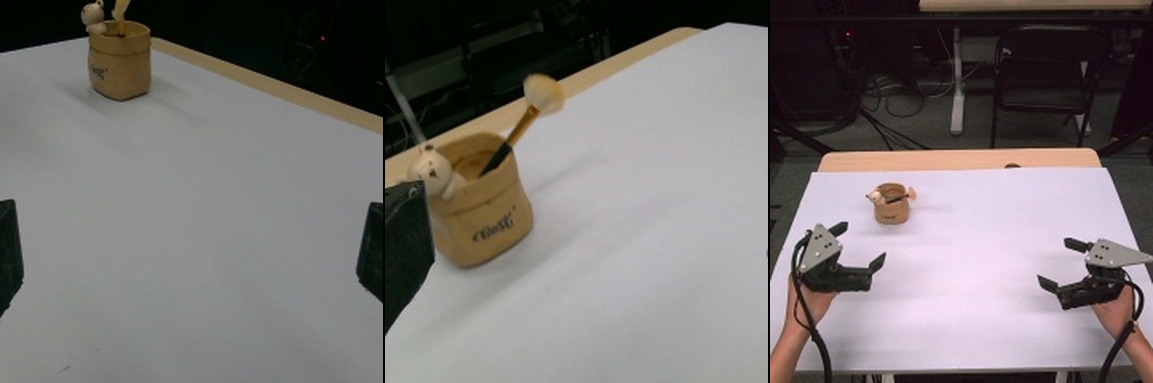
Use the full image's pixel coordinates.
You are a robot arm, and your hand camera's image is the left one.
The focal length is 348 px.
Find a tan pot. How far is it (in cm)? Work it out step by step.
Position in the image: (120, 61)
Edge pixels: (119, 37), (119, 99)
Apparent size = 99 - 37 = 62 px
Actual size ≈ 7.1 cm
Distance from the camera = focal length * actual size / apparent size = 348 * 7.1 / 62 = 39.9 cm
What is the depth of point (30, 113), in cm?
39.9
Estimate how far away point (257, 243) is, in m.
0.247
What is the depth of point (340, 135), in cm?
37.2
